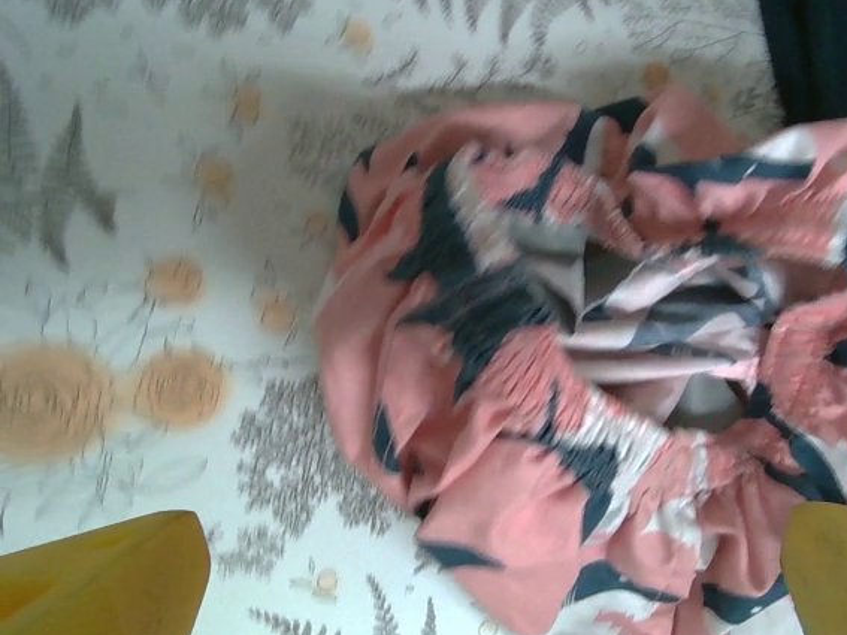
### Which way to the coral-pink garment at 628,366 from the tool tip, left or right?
right

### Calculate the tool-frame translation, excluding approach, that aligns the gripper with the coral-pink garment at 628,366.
6.0cm right, 5.4cm down

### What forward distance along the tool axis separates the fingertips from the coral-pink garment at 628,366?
approx. 14.6cm

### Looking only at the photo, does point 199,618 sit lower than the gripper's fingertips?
yes

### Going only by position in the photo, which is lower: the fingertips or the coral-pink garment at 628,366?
the fingertips

